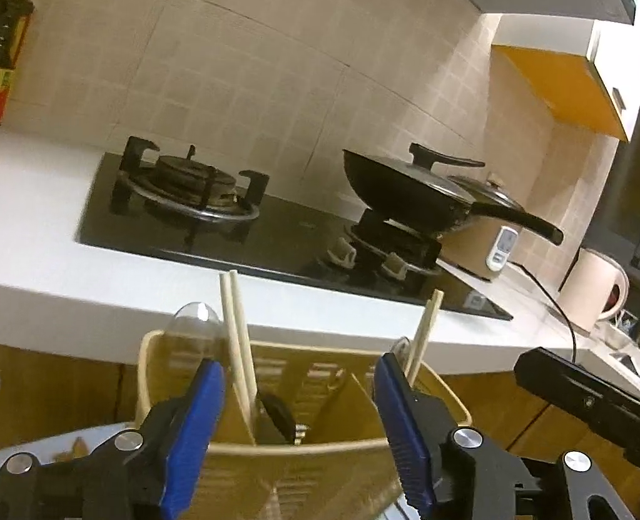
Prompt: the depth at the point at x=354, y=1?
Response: Around 768 mm.

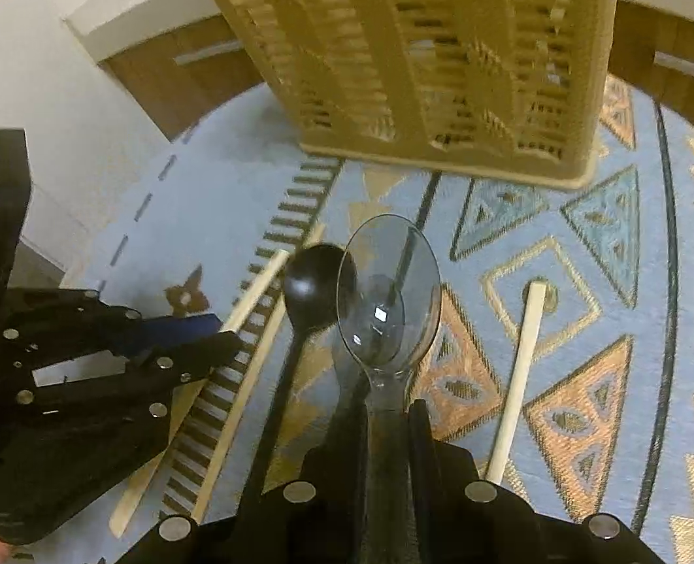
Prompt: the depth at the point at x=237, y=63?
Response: Around 386 mm.

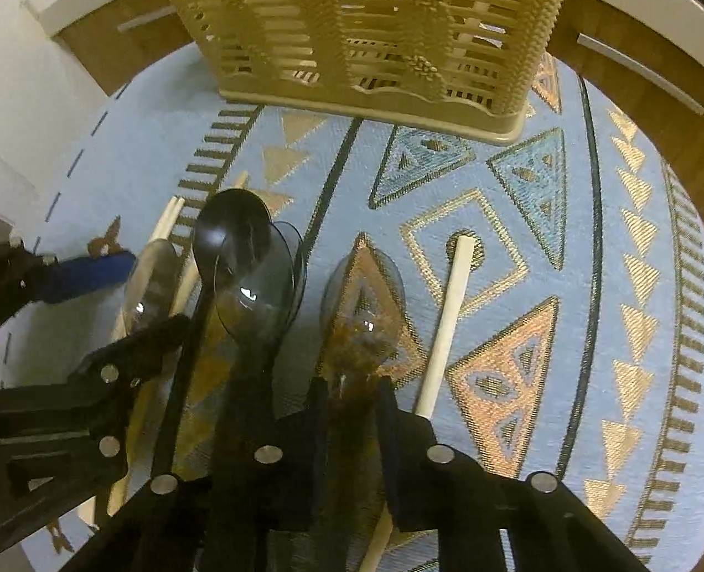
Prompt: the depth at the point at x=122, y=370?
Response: Around 101 mm.

